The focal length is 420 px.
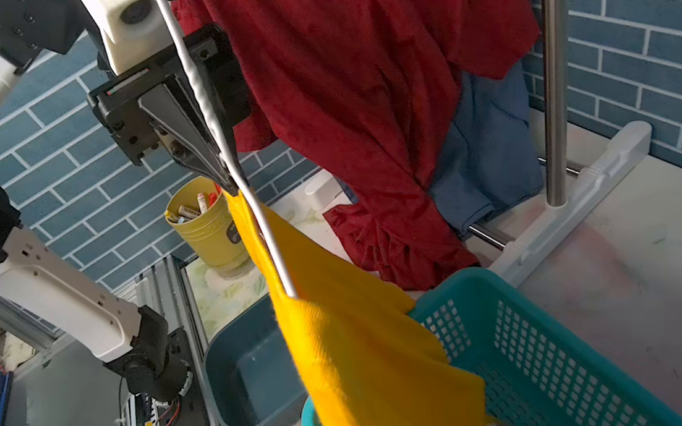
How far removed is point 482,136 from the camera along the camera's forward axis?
0.69 metres

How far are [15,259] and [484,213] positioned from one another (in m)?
0.59

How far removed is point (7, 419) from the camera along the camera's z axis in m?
0.72

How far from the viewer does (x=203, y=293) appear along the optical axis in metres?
0.76

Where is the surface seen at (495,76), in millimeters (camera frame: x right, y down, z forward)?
(244, -203, 685)

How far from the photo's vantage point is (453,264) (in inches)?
23.91

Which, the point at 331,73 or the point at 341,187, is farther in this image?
the point at 341,187

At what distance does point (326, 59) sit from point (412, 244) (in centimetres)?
27.8

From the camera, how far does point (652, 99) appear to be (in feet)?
2.00

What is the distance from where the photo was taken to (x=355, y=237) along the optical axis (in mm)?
697

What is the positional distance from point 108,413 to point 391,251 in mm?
517

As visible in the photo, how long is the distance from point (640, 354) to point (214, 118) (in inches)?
19.85

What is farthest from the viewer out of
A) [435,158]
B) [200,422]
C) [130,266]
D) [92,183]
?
[130,266]

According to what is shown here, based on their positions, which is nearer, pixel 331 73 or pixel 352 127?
pixel 331 73

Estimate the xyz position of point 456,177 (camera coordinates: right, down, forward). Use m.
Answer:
(0.176, -0.052, 0.665)

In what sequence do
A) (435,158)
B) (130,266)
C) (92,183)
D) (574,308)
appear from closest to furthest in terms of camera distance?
(574,308)
(435,158)
(92,183)
(130,266)

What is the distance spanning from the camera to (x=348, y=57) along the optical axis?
570 mm

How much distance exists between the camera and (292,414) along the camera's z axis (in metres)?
0.53

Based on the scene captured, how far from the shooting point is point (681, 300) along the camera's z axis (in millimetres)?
505

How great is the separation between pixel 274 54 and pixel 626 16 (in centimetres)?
46.2

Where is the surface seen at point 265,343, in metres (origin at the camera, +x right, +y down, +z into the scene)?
(-0.118, 0.188, 0.639)

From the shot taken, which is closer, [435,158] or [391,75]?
[391,75]

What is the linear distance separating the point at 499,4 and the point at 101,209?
0.75 meters
